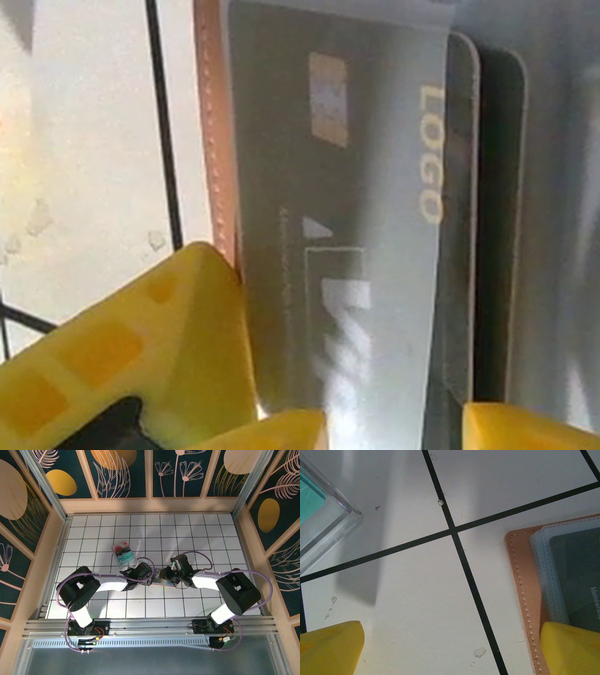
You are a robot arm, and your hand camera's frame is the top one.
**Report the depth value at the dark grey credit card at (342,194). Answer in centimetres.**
12.0 centimetres

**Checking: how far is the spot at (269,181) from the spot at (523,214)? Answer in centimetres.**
4.5 centimetres

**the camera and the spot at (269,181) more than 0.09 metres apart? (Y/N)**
Y

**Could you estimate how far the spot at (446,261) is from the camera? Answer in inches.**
4.2 inches

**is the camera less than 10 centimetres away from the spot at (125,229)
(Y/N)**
N

